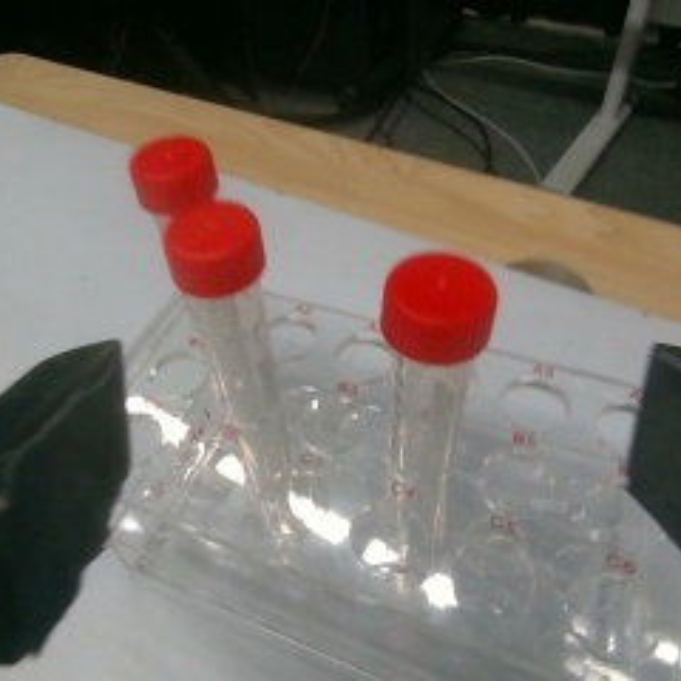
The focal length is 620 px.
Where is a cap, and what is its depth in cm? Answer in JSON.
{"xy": [441, 290], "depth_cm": 11.1}
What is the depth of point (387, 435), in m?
0.163
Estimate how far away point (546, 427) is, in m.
0.176
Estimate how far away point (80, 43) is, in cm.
140.8
